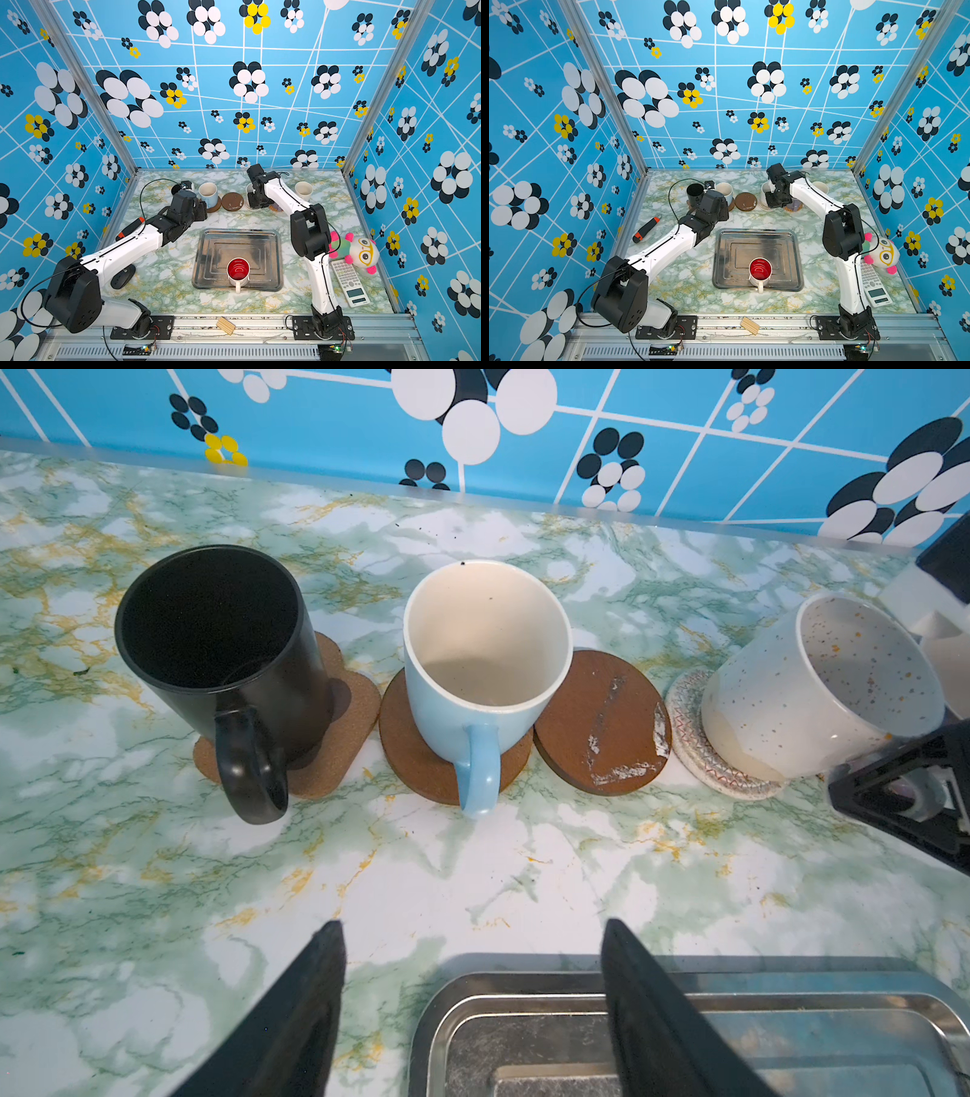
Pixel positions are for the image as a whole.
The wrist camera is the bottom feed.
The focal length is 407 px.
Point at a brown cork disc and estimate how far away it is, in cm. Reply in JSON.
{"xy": [409, 758], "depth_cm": 27.2}
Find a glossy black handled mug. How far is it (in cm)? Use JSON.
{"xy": [216, 647], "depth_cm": 24.4}
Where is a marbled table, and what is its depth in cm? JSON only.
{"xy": [115, 874], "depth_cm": 23.1}
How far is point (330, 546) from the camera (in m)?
0.35
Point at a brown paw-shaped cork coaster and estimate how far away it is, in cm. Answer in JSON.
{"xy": [352, 721], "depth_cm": 28.3}
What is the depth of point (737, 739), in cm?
27.6
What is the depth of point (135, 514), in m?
0.34
